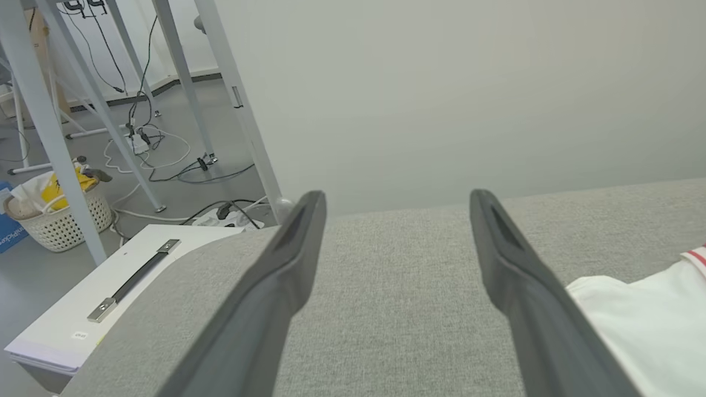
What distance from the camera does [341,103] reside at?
55.6 cm

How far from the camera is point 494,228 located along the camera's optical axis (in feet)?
0.28

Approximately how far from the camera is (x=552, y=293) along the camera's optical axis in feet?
0.22

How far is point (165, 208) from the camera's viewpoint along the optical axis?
4.204 ft

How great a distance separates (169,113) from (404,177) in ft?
7.22

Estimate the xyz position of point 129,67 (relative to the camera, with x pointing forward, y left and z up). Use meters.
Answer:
(2.407, 1.461, 0.857)

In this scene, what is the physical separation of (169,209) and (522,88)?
1180 mm

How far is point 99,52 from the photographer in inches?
91.48

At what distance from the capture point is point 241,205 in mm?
1152

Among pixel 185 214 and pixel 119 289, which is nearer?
pixel 119 289

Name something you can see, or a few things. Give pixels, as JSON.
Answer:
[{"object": "white basket", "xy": [64, 216]}]

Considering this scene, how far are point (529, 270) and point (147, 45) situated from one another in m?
3.10

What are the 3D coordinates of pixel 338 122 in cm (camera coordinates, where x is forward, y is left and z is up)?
(57.5, 2.3, 12.2)

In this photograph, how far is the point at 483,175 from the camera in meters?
0.58

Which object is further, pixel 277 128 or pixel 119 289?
pixel 119 289

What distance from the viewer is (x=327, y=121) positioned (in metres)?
0.58

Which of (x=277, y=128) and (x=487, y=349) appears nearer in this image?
(x=487, y=349)

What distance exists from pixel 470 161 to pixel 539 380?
0.55 meters
